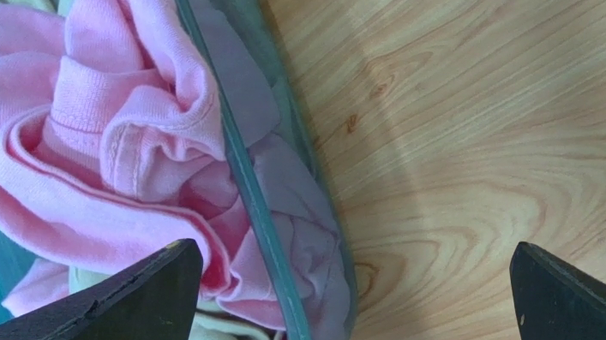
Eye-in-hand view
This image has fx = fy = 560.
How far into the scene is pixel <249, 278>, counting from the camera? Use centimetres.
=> 18.7 centimetres
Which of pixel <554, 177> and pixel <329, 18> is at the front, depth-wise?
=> pixel <554, 177>
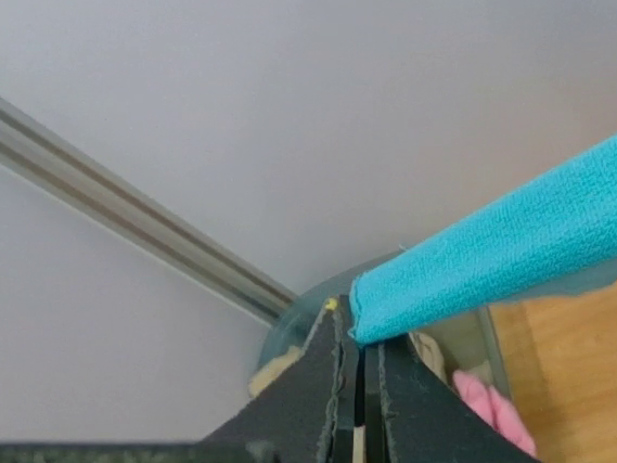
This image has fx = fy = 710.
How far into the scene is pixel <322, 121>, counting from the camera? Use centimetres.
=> 57.6 centimetres
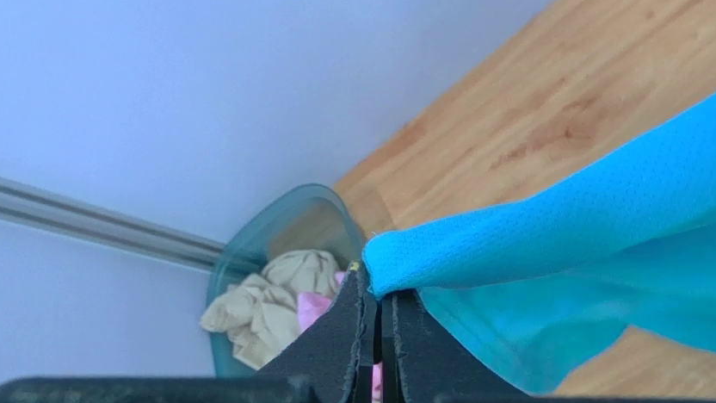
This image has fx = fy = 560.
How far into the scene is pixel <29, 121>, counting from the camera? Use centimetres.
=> 54.8 centimetres
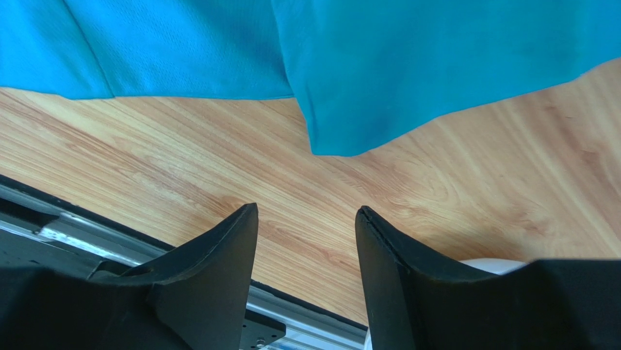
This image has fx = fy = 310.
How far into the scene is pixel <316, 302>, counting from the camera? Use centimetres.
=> 31.9 centimetres
